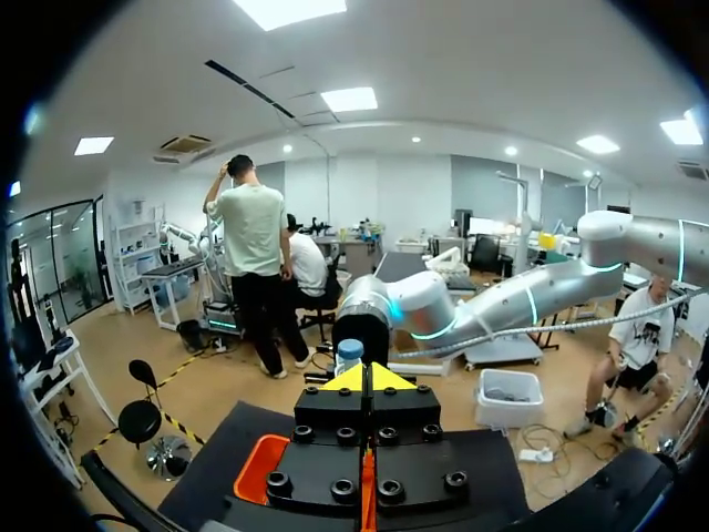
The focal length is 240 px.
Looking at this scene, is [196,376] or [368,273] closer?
[196,376]

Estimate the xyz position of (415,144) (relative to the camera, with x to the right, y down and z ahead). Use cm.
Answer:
(95.6, -247.7, 384.9)

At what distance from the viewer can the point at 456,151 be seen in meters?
4.038

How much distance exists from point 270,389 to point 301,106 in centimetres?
307.7

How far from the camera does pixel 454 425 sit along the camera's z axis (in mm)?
1207

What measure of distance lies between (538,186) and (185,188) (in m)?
8.077

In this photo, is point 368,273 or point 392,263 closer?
point 392,263

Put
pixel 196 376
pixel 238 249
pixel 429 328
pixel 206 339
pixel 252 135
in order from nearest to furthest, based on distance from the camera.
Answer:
1. pixel 429 328
2. pixel 238 249
3. pixel 196 376
4. pixel 206 339
5. pixel 252 135

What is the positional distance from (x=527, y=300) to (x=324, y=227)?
429.6cm

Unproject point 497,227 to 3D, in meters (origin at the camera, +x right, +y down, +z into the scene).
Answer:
(2.791, -1.027, 4.311)

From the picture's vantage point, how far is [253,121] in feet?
8.016

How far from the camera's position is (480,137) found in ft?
9.902

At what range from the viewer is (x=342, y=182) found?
465.6cm

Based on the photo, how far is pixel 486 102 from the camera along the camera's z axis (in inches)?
76.55

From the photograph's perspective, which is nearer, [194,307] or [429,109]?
[429,109]

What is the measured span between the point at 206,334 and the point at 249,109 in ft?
8.931

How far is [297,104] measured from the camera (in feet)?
7.300

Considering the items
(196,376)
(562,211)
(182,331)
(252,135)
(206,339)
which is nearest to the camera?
(196,376)

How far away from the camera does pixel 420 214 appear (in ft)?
15.616

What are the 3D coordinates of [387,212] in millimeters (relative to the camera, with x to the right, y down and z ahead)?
(465, -1349, 4794)

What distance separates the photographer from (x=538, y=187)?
4206 mm

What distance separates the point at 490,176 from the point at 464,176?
0.632 m

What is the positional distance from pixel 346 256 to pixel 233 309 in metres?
2.030
